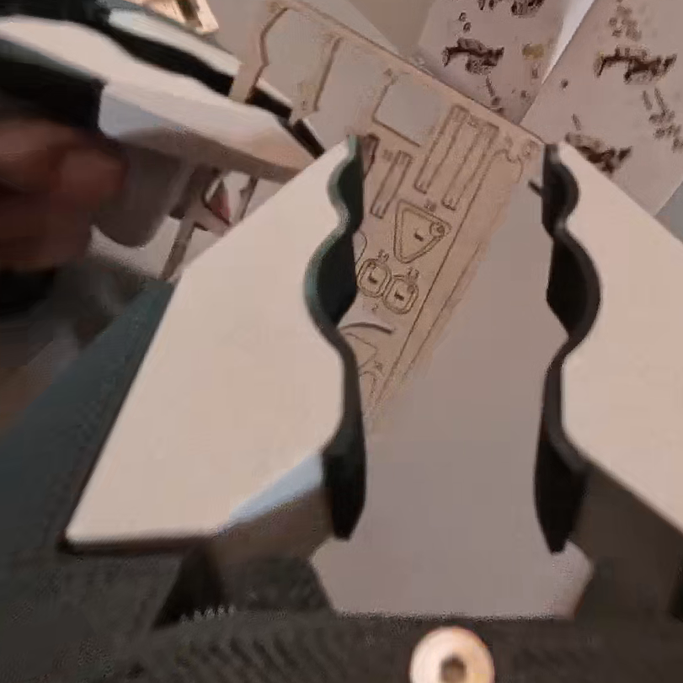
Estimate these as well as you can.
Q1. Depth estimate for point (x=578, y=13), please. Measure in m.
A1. Close to 0.301 meters.

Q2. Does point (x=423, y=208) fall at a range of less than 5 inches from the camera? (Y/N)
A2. N

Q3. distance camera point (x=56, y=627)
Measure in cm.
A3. Close to 6.7 centimeters.

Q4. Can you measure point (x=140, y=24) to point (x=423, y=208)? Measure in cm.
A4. It's about 11.8 centimeters.

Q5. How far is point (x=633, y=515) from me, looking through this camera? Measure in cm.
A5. It's 6.7 centimeters away.

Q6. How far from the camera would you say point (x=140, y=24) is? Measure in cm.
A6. It's about 22.4 centimeters away.

